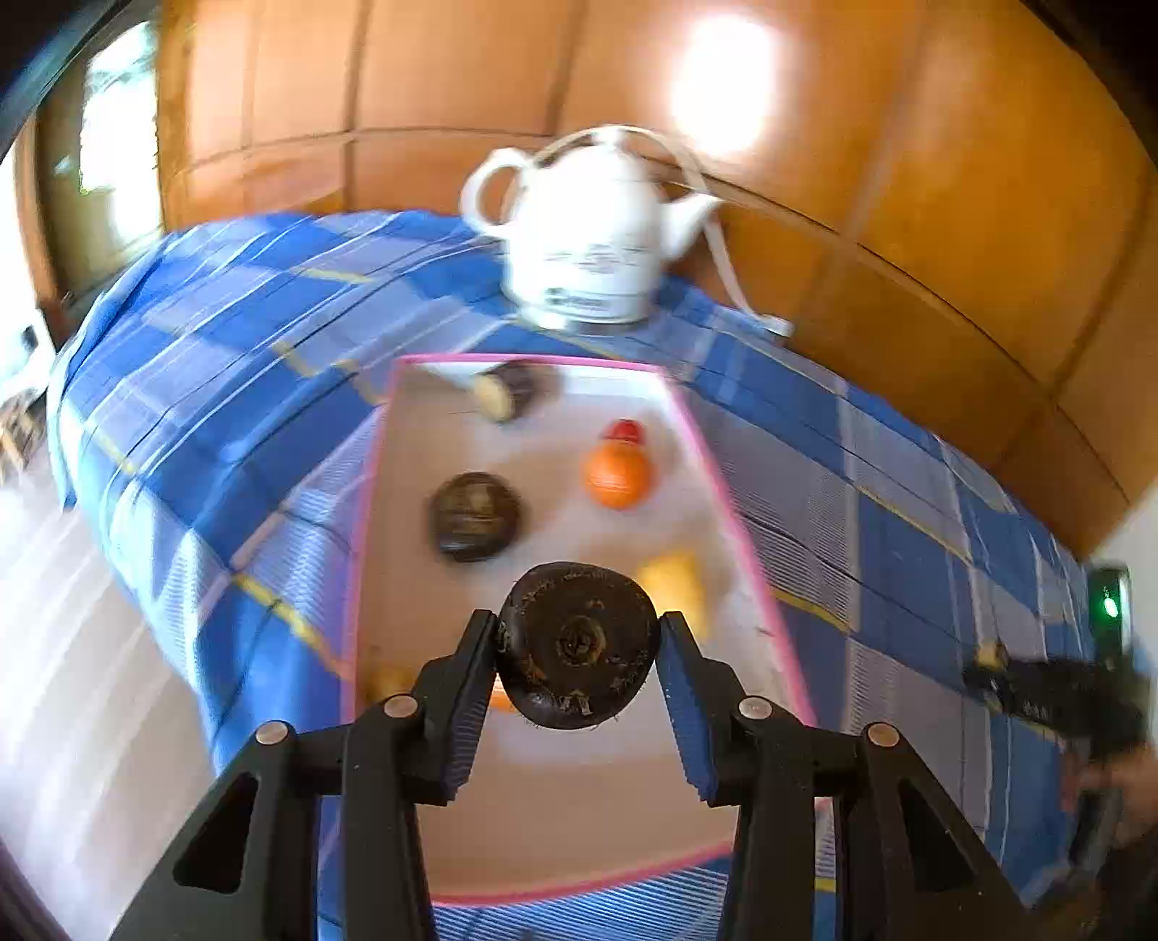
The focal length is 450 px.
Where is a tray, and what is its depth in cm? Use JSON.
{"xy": [588, 808], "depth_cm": 15.1}
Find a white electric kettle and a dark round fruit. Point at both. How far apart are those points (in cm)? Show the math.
White electric kettle: pixel (593, 237), depth: about 32.1 cm
Dark round fruit: pixel (577, 651), depth: about 10.1 cm
Offset across the image: about 25.8 cm
Depth offset = 32.1 - 10.1 = 22.0 cm
Distance = sqrt(offset across the image^2 + depth offset^2) = sqrt(25.8^2 + 22.0^2) = 33.9 cm
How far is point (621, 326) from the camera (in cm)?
41.0
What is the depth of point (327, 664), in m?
0.16
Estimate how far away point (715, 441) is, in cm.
31.7
